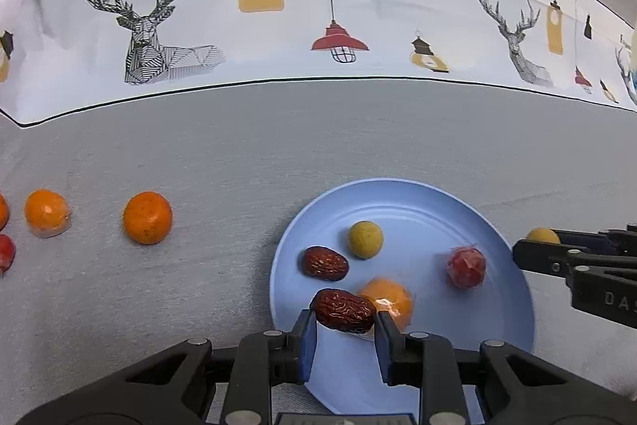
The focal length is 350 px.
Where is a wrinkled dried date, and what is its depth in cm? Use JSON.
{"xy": [343, 311], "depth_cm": 15.6}
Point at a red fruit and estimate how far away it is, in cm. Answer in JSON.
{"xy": [467, 265], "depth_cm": 25.3}
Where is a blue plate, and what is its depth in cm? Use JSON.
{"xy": [423, 223], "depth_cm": 28.9}
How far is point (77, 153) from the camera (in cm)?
25.3
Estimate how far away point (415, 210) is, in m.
0.290
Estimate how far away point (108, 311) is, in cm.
19.4
